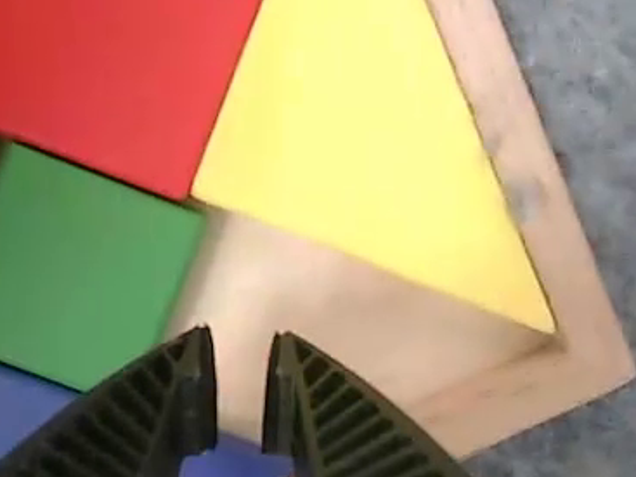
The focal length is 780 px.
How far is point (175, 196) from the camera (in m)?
0.132
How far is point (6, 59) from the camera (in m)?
0.128
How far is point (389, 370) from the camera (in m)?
0.144
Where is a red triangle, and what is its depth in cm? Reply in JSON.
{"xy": [85, 42], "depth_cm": 12.8}
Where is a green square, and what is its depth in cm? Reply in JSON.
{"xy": [75, 266], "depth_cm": 13.2}
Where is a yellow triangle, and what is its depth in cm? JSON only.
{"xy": [343, 144], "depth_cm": 13.3}
